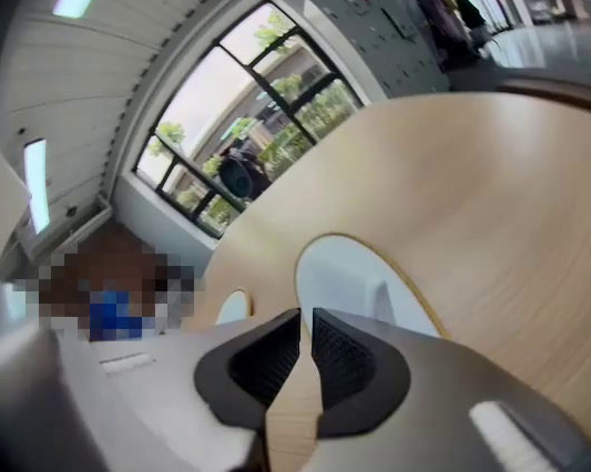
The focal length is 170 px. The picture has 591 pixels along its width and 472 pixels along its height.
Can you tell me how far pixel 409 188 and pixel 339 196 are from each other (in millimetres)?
115

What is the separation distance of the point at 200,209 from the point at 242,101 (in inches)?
74.95

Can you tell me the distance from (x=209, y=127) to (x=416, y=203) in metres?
2.778

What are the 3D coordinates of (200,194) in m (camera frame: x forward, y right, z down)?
(2.622, -1.631, -0.688)

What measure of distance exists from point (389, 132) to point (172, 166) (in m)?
3.101

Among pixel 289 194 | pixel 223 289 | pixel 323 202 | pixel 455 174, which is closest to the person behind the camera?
pixel 455 174

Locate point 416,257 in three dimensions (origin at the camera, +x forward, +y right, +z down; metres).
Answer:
(0.113, 0.095, 0.018)

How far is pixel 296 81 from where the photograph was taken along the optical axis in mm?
1684

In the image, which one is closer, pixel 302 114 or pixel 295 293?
pixel 295 293

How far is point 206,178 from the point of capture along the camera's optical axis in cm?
240.5

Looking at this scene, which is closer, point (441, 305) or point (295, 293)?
point (441, 305)

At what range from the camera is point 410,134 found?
0.211m

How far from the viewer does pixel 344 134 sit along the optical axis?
1.559ft

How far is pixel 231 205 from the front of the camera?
2684 mm

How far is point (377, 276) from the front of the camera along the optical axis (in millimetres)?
131

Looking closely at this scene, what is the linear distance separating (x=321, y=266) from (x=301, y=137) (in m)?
2.434

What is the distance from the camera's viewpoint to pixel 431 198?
12.7 cm

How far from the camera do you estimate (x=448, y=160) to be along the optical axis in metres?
0.130

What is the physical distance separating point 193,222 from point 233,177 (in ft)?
5.720

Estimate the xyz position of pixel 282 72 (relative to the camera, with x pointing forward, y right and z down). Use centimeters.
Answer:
(160.9, -21.7, -209.5)

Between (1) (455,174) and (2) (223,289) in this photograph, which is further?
(2) (223,289)

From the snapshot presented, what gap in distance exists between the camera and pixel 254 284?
0.282 meters

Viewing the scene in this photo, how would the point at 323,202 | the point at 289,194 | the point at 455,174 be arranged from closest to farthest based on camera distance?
the point at 455,174 < the point at 323,202 < the point at 289,194
